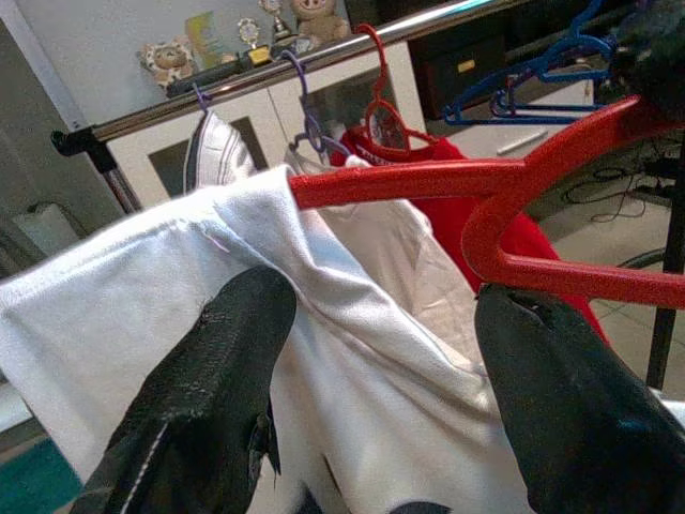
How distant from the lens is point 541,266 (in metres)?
0.089

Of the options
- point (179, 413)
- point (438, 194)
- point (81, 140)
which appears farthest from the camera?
point (81, 140)

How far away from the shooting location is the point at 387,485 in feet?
0.398

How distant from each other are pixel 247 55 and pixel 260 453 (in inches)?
46.98

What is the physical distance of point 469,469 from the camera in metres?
0.115

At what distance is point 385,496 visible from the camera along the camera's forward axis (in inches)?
4.79

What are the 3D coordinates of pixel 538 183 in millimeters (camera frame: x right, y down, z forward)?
(36, -14, 80)

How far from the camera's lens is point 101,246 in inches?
4.10

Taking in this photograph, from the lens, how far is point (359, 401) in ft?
0.380

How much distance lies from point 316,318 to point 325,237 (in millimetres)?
21

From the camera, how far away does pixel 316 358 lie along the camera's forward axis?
114 mm

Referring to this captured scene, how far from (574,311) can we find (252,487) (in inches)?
2.62

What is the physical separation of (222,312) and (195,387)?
0.067 ft

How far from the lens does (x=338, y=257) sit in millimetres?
106

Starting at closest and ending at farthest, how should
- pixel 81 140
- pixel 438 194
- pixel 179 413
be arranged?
1. pixel 179 413
2. pixel 438 194
3. pixel 81 140

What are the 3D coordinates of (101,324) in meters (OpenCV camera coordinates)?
(-0.061, 0.017, 0.108)

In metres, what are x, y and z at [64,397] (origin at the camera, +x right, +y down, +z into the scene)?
(-0.073, 0.036, 0.113)

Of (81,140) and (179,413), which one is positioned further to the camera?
(81,140)

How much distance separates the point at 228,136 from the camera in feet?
1.507

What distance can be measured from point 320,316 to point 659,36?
85 mm

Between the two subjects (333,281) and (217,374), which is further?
(333,281)

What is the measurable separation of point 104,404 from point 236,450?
0.068 m
